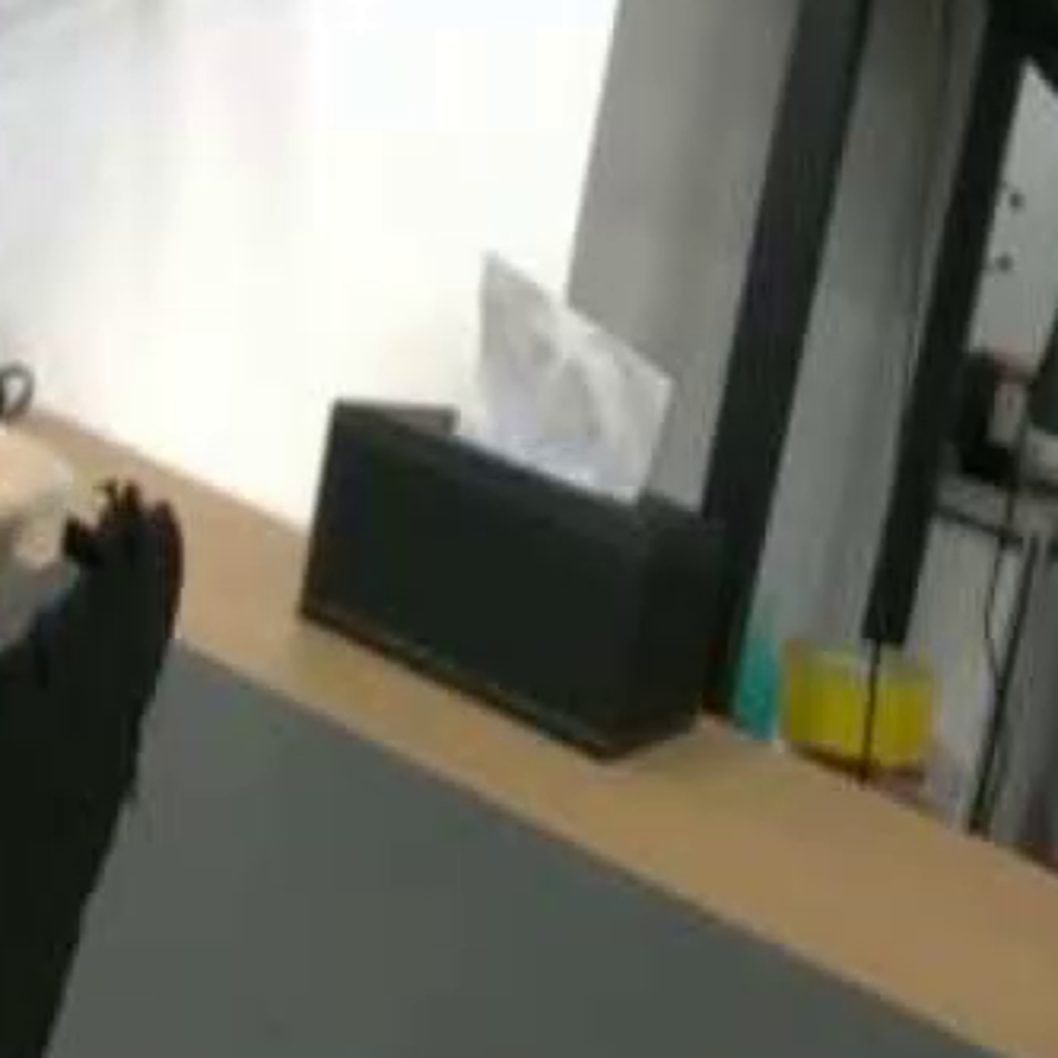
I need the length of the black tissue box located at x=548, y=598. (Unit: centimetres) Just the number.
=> 23.0
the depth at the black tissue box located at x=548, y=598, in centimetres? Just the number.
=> 80.6
